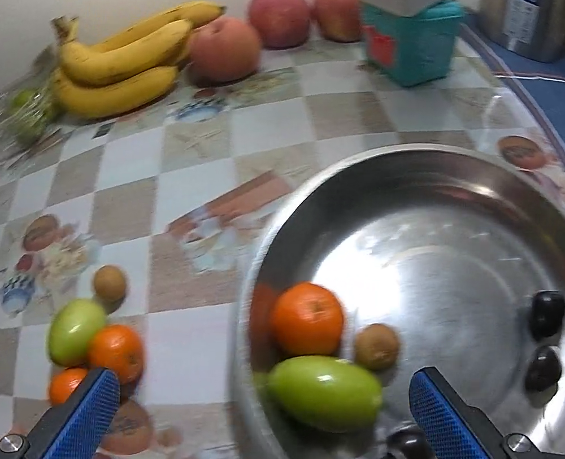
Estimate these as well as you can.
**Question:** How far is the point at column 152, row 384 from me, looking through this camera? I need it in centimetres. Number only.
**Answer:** 19

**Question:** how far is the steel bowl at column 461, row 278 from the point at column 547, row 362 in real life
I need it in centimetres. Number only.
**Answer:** 8

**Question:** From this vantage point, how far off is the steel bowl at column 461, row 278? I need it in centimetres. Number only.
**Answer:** 20

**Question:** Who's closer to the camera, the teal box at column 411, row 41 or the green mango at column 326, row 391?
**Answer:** green mango

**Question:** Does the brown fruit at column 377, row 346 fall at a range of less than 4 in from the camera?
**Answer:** No.

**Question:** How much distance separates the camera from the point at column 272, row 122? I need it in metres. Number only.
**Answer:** 0.29

